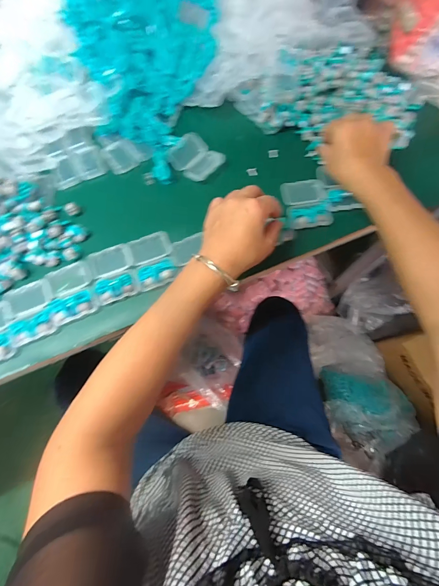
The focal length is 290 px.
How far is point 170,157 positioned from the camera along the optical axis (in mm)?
448

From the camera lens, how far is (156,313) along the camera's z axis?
0.281 meters

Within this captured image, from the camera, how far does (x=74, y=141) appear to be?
1.534 ft

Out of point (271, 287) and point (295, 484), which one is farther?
point (271, 287)

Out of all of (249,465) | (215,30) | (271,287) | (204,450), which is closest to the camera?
(249,465)

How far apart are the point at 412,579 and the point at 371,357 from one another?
91.5cm

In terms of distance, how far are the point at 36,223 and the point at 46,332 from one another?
0.500 feet

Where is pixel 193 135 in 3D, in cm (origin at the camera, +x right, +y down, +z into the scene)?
(-4.1, -24.8, 45.7)

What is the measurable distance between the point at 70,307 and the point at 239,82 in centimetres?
42.9

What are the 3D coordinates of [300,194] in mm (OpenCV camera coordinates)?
(120, -146, 431)

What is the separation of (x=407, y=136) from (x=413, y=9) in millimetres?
194

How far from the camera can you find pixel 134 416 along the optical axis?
0.842ft

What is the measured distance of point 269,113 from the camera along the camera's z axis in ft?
1.526

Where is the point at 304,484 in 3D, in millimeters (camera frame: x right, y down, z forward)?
(88, 198, 301)

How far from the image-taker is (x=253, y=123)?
0.476m

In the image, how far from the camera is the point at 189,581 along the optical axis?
19.8 cm

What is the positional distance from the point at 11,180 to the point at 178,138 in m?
0.246

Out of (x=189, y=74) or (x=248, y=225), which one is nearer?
(x=248, y=225)

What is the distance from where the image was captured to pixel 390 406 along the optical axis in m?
0.924

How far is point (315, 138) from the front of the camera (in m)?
0.458

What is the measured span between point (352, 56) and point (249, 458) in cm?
63.3

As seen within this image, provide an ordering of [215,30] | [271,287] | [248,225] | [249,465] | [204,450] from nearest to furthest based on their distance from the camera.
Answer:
[248,225]
[249,465]
[204,450]
[215,30]
[271,287]

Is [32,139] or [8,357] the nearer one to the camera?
[8,357]
